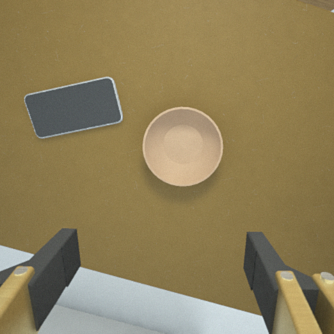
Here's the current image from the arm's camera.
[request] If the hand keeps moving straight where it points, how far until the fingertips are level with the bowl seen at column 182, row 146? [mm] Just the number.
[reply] 299
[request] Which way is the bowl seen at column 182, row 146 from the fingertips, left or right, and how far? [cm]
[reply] right: 1.0
